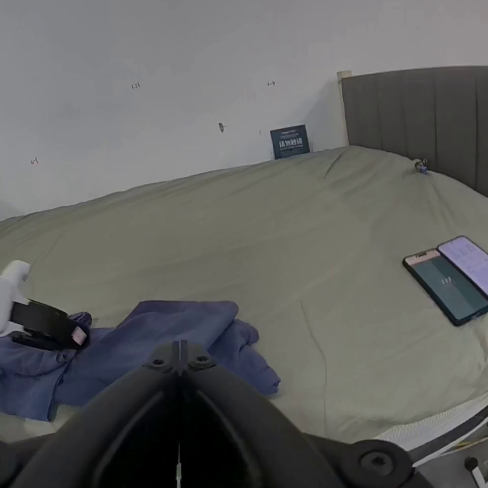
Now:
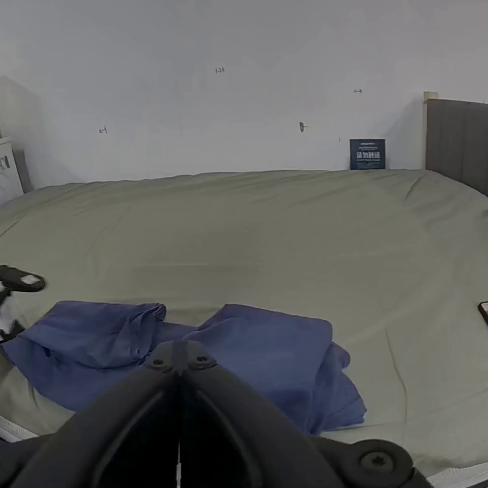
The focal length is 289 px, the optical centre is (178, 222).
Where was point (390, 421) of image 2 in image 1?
[309, 387]
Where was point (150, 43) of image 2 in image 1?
[67, 70]
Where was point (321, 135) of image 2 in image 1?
[240, 132]
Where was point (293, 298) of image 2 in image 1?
[209, 287]
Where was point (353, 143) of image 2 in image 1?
[274, 134]
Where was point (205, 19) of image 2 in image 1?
[116, 38]
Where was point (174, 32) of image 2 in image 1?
[89, 56]
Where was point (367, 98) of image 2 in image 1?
[281, 89]
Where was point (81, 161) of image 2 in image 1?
[18, 194]
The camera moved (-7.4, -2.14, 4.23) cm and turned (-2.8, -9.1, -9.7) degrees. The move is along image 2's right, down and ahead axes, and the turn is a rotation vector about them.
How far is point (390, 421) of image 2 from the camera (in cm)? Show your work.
Match in image 1: (309, 387)
Lens distortion: too large to triangulate
Depth ≈ 20.5 cm
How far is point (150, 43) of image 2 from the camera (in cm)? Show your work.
Match in image 1: (67, 70)
Lens distortion: too large to triangulate
Depth ≈ 119.1 cm
